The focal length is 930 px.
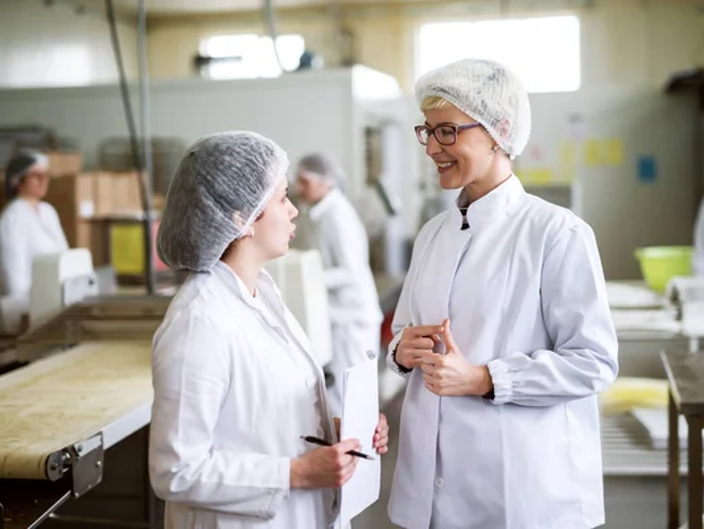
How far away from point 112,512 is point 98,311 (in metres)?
1.08

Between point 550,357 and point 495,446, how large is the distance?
0.62 feet

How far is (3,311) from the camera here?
3.56 m

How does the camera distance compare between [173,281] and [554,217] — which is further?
[173,281]

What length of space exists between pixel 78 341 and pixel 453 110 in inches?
64.6

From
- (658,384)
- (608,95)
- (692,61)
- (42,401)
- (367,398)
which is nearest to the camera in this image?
(367,398)

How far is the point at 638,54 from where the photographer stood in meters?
8.85

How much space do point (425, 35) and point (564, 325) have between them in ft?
26.7

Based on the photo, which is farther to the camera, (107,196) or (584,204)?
(584,204)

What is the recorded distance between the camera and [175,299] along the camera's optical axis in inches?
58.2

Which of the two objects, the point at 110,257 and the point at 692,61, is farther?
the point at 692,61

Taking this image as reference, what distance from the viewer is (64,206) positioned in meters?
4.96

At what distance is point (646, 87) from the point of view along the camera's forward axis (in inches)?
270

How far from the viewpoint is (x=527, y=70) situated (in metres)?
8.88

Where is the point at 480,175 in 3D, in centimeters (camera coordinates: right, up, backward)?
(23, 16, -165)

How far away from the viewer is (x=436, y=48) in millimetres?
9355

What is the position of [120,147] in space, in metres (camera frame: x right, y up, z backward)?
(-1.41, 0.71, -5.71)

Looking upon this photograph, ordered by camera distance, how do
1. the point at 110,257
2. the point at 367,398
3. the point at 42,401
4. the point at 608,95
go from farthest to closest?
1. the point at 608,95
2. the point at 110,257
3. the point at 42,401
4. the point at 367,398

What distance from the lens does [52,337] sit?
9.17 ft

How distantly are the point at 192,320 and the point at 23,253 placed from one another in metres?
2.99

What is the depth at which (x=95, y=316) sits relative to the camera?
2.85 m

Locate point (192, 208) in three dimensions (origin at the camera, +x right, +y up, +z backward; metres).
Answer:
(-0.25, 0.09, -1.45)

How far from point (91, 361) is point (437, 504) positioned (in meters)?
1.23
